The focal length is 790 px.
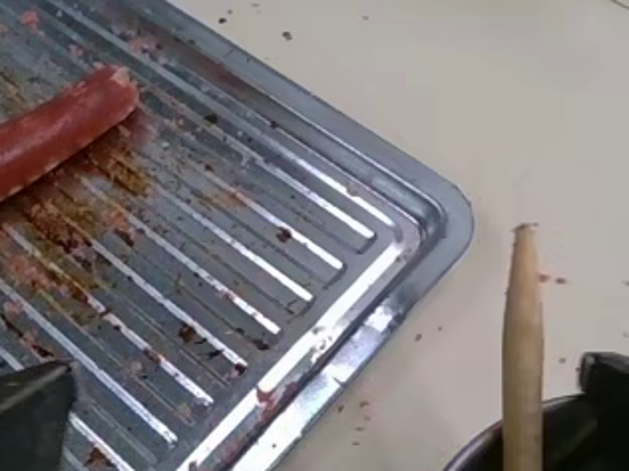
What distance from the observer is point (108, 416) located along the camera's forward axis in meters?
0.194

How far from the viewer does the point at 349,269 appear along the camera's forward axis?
217 millimetres

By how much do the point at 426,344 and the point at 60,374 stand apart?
0.423ft

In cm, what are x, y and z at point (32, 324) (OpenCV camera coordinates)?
(-7.6, 2.4, 20.7)

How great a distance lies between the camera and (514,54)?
27.2 cm

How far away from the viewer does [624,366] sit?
3.89 inches

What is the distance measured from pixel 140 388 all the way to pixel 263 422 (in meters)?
0.034

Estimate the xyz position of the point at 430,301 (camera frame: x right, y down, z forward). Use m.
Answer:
(0.032, 0.018, 0.216)

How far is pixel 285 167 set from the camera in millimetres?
239

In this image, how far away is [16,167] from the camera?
8.67 inches

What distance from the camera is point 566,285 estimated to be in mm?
218

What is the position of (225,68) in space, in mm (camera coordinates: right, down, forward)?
(-28, -53, 257)

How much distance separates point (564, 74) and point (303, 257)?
114 mm

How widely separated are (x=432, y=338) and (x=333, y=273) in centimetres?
3.2

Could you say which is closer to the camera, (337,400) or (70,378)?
(70,378)

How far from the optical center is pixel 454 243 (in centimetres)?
21.9

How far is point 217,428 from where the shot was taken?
19.2 cm

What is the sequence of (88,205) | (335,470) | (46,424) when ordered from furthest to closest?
1. (88,205)
2. (335,470)
3. (46,424)

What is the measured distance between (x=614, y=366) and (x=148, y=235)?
153mm

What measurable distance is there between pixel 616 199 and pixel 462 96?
58 millimetres

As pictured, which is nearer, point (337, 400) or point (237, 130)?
point (337, 400)

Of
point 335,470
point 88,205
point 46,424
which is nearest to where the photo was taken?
point 46,424
